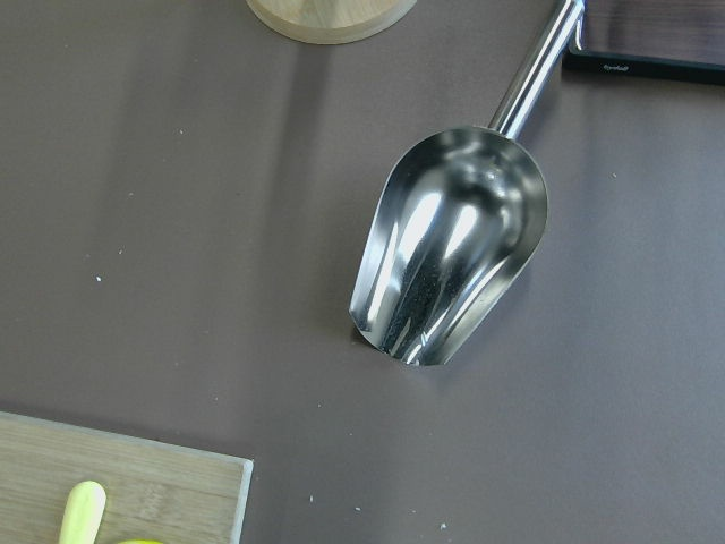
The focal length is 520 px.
The distance from the camera to the spot at pixel 44,57 minus the distance to the spot at pixel 569,149 comes out to 5.3 cm.
